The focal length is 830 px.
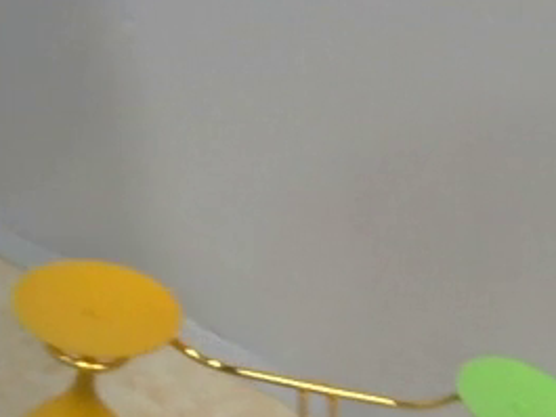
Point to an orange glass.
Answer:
(68, 411)

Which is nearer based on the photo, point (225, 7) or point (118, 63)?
point (225, 7)

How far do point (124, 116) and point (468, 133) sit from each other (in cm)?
30.2

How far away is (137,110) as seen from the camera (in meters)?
0.743

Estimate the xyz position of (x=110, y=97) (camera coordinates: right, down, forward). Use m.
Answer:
(-0.138, -0.091, 0.750)

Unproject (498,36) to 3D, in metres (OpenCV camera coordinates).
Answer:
(0.154, -0.120, 0.579)

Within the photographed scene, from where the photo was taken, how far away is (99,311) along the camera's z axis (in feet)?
1.291

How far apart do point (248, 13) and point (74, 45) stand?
0.550ft

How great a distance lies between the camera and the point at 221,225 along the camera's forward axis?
2.448 ft

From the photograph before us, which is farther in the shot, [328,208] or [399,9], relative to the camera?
[328,208]

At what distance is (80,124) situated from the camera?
0.775m

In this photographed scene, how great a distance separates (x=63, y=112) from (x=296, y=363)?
0.987 ft

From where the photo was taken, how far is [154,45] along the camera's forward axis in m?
0.712

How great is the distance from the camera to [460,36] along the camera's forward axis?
0.592m

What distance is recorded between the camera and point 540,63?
22.49 inches

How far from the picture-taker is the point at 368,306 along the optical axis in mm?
705

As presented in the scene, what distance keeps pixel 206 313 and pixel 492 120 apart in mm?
334
